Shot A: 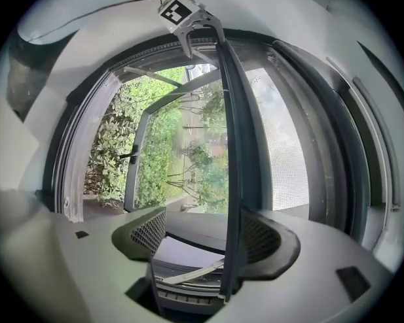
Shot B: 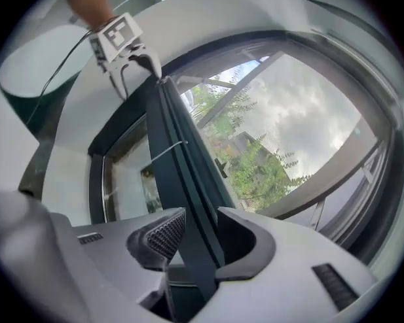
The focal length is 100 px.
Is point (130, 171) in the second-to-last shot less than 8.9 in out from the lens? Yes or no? no
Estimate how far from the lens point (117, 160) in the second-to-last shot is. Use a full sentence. Point (117, 160) in the second-to-last shot appears at a camera distance of 19 in.
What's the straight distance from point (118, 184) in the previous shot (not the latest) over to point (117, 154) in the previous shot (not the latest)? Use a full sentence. The Euclidean distance from point (118, 184) in the previous shot (not the latest) to point (117, 154) in the previous shot (not the latest) measures 7 in.
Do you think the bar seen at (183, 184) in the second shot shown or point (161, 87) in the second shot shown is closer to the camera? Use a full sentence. The bar seen at (183, 184) in the second shot shown and point (161, 87) in the second shot shown differ in depth, and the closer of them is the bar seen at (183, 184) in the second shot shown.
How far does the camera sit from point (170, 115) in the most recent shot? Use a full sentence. The distance from the camera to point (170, 115) in the most recent shot is 9 in.
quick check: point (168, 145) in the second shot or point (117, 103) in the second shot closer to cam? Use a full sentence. Of the two, point (168, 145) in the second shot and point (117, 103) in the second shot, the one nearest the camera is point (168, 145) in the second shot.
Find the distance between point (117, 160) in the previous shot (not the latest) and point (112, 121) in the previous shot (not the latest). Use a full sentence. Point (117, 160) in the previous shot (not the latest) and point (112, 121) in the previous shot (not the latest) are 10 in apart.
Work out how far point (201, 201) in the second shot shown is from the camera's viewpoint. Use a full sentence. Point (201, 201) in the second shot shown appears at a camera distance of 6 in.
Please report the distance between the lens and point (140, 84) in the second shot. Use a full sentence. Point (140, 84) in the second shot has a depth from the camera of 12 in.
